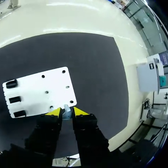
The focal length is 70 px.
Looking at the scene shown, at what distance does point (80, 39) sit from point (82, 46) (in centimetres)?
4.3

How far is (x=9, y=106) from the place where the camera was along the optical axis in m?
0.173

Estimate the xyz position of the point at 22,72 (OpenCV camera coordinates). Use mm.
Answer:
(-236, -45, 211)

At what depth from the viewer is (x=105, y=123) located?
35.2 centimetres

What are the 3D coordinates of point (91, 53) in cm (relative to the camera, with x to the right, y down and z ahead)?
(4.1, -14.5, 33.8)

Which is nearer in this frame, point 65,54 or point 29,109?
point 29,109

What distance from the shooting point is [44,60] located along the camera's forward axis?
24.9cm

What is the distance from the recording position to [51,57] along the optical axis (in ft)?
0.860

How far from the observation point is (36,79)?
232mm

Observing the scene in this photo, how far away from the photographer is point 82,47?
0.321 meters

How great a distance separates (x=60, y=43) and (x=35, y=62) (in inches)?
5.50

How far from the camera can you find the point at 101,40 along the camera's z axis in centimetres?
37.9

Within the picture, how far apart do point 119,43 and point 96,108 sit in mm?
490

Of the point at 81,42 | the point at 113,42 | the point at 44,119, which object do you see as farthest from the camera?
the point at 113,42

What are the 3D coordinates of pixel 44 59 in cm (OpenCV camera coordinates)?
(-15.5, -9.9, 24.9)

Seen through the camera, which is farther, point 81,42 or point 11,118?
point 81,42

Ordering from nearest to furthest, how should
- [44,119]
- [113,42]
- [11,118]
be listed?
[44,119] → [11,118] → [113,42]

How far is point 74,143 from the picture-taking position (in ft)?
0.916

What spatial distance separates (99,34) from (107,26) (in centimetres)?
17.6

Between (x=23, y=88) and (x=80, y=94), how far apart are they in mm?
229

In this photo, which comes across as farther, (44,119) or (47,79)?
(47,79)

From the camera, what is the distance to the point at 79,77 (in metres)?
0.305

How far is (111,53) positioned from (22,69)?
0.468 meters
